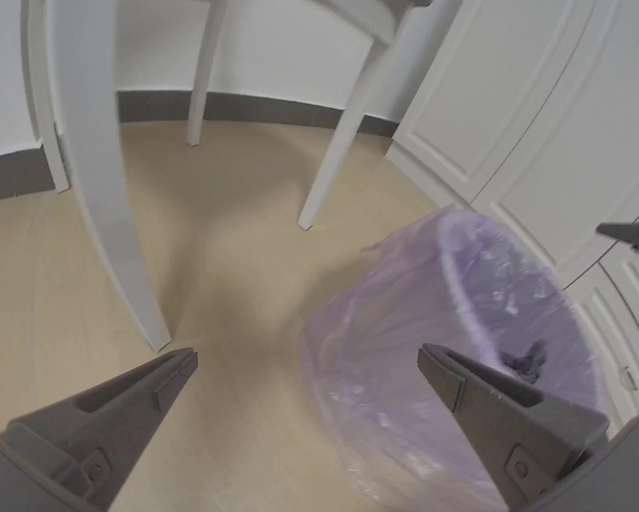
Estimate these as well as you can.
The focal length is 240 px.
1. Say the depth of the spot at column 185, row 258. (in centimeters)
Around 33.0 centimeters
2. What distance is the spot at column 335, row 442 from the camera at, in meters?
Around 0.255 meters
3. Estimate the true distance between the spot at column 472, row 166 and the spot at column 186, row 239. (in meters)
Around 0.816 meters
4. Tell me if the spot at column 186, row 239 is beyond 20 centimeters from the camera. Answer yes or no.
Yes
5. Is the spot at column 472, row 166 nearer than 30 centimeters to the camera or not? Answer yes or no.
No
